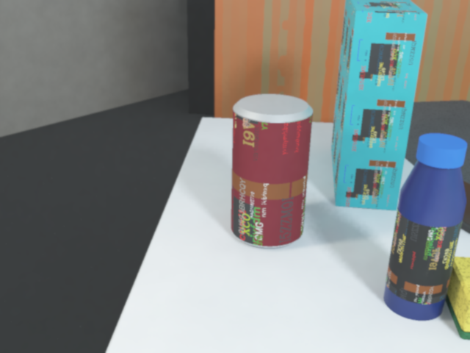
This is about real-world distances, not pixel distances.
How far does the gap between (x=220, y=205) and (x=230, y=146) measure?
0.161 m

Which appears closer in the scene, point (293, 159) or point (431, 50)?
point (293, 159)

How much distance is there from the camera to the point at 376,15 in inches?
18.85

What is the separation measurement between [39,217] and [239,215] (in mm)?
1691

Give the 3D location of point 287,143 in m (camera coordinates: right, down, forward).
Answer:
(0.042, -0.026, 0.440)

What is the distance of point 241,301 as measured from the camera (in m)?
0.416

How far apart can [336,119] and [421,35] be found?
0.169m

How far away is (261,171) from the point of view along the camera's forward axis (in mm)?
450

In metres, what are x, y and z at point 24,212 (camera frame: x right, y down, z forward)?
(-0.772, 0.133, 2.037)

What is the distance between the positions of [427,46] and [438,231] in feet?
2.334

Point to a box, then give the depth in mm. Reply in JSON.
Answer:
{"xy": [374, 100], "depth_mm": 509}

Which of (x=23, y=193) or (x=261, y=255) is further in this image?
(x=23, y=193)

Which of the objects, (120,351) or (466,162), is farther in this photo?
(466,162)

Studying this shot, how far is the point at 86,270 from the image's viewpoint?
67.41 inches

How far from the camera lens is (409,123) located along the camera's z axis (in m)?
0.514

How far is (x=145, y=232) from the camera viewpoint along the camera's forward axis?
75.77 inches

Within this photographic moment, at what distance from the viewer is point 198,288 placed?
43.0cm

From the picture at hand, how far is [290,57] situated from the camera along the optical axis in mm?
1020
